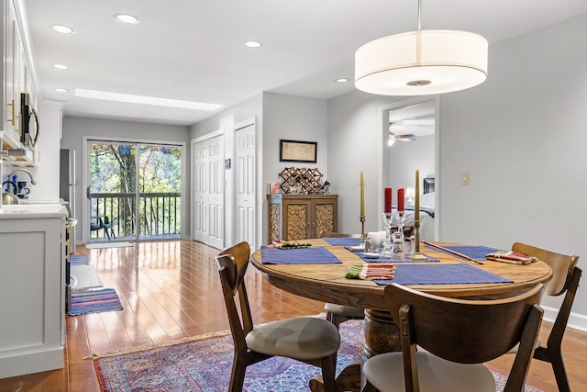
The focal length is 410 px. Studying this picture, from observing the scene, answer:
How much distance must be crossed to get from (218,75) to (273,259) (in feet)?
11.7

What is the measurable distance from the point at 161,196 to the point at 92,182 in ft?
4.34

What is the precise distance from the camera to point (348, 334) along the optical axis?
287 cm

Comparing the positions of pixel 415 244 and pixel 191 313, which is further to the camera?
pixel 191 313

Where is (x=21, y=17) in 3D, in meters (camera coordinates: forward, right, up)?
(3.00, -2.00, 1.31)

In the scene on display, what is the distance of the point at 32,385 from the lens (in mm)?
2121

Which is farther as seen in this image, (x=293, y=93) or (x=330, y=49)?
(x=293, y=93)

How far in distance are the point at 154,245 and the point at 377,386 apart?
22.4 ft

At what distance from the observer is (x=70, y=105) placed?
21.3ft

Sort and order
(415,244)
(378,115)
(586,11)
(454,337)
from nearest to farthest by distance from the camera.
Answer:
(454,337) → (415,244) → (586,11) → (378,115)

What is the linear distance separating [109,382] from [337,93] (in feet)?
14.5

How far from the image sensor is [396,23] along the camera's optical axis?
10.7ft

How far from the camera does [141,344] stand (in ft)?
8.76

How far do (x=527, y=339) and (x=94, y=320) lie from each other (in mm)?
3047

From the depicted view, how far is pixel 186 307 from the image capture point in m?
3.52

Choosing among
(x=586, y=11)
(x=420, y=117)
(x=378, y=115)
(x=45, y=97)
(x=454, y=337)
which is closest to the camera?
(x=454, y=337)

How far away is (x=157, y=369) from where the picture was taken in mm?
2301

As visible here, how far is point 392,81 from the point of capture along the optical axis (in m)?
2.14

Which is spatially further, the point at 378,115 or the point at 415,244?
the point at 378,115

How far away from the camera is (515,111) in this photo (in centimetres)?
349

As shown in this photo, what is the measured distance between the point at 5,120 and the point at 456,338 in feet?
8.89

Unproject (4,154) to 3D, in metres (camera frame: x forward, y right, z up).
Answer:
(2.69, -1.91, 0.27)

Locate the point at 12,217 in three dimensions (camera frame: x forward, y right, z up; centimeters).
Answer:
(220, -152, -11)
